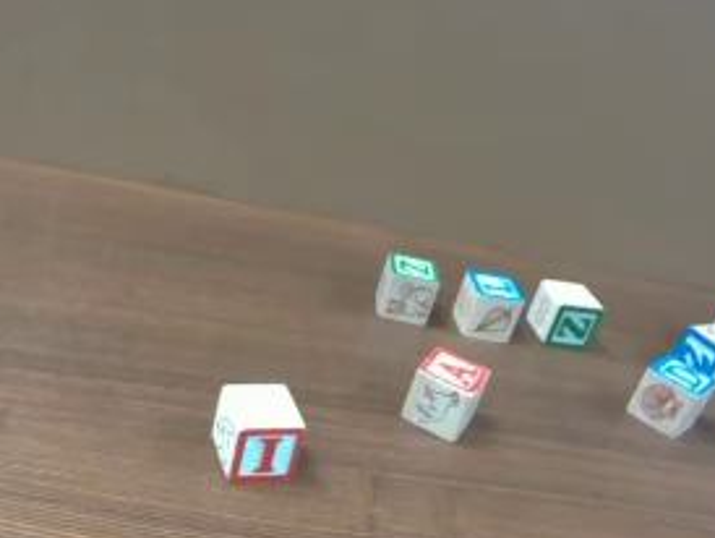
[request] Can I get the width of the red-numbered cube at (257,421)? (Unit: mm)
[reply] 40 mm
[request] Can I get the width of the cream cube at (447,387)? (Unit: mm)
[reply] 32 mm
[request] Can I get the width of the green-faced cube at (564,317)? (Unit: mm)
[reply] 43 mm
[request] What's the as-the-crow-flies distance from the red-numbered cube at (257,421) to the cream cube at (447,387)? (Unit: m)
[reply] 0.108 m
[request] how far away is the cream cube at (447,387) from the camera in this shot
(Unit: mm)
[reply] 407 mm
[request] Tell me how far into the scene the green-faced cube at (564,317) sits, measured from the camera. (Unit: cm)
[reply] 51.3 cm
